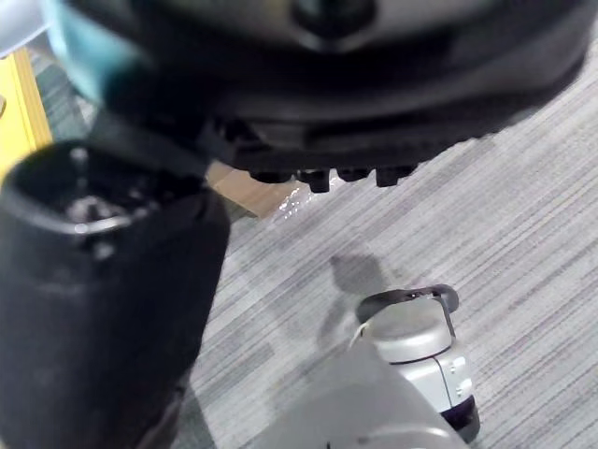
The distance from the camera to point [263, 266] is 62.9 cm.
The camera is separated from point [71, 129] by 84.8 cm.
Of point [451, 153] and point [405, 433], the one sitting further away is point [451, 153].
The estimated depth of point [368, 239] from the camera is 58.3 cm.
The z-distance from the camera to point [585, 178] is 51.4 cm.
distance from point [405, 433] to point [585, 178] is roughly 62.2 cm
